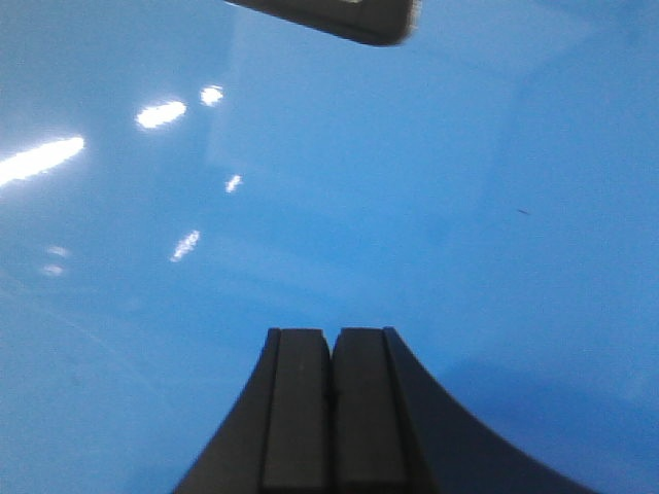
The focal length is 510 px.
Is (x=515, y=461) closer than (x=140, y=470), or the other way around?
(x=515, y=461)

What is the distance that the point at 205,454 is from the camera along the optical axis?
75 mm

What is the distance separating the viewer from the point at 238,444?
7.6 centimetres

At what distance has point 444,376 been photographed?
206 mm

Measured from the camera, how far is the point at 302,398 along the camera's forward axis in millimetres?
86

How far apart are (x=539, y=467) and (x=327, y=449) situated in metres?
0.029

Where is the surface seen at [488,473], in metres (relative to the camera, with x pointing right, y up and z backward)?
(0.021, -0.032, -0.066)

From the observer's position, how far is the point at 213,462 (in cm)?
7.2

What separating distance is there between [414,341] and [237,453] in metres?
0.138

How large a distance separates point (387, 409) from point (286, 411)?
17 mm

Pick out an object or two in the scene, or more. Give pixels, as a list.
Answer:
- glossy blue door (340, 195)

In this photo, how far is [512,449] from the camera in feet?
0.244

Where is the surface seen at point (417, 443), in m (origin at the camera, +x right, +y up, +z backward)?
(0.013, -0.030, -0.072)

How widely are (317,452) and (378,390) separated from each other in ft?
0.060

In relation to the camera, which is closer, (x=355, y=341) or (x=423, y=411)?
(x=423, y=411)

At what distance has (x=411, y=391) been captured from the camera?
8.7 cm

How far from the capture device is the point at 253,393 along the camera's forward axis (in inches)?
3.51

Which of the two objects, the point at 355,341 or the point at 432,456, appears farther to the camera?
the point at 355,341
